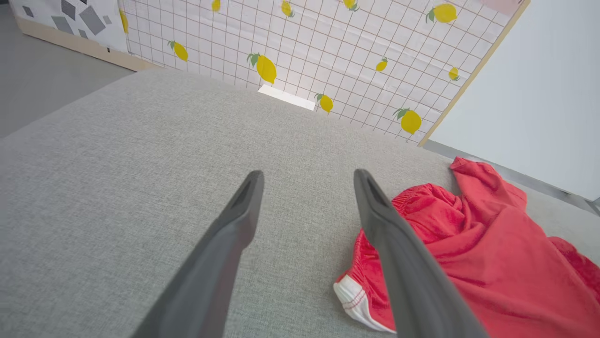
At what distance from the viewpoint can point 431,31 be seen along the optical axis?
0.70m

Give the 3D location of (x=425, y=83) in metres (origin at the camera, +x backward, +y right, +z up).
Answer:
(-0.795, 0.442, 0.268)

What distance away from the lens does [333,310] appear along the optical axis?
0.550 ft

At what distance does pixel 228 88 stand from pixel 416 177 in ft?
1.08

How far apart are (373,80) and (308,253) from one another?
2.534 ft

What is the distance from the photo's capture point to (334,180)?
0.27 meters

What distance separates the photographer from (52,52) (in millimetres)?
943

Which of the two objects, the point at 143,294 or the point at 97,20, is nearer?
the point at 143,294

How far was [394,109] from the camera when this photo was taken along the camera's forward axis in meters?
0.88

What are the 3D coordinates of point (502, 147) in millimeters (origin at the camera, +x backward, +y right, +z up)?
(-1076, 979, 59)

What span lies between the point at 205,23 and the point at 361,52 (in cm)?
55.7

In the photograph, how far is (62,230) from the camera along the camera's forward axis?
0.16 m

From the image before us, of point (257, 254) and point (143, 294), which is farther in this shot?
point (257, 254)

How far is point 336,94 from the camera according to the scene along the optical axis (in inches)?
34.65

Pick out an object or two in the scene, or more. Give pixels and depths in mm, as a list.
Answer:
- white grid backdrop (327, 56): 798 mm

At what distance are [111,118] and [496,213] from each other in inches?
17.08

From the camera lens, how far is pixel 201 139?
0.26m

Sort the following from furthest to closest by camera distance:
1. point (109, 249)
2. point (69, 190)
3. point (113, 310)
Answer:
point (69, 190)
point (109, 249)
point (113, 310)
